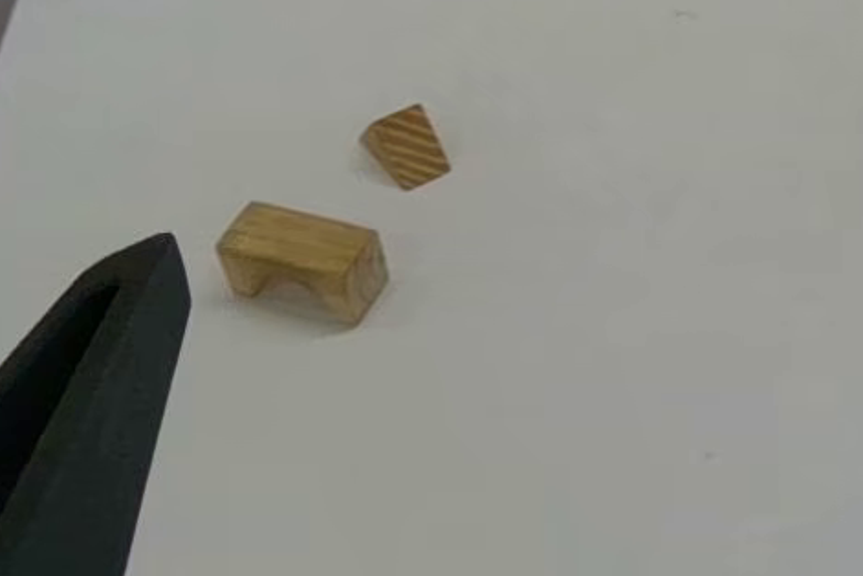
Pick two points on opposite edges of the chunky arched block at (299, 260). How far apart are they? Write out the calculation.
True size ≈ 6.7 cm
Opposite edges: (222, 240), (384, 283)
Size in pixels = √((384 − 222)² + (283 − 240)²) = 168 px
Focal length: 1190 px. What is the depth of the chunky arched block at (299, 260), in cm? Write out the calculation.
Depth = focal length × true size / size in pixels = 1190 × 6.7 / 168 = 47.5 cm
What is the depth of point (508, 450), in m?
0.435
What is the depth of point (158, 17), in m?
0.644
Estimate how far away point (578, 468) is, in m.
0.428
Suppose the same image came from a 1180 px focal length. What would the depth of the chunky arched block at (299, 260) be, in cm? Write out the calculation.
Depth = focal length × true size / size in pixels = 1180 × 6.7 / 168 = 47.1 cm
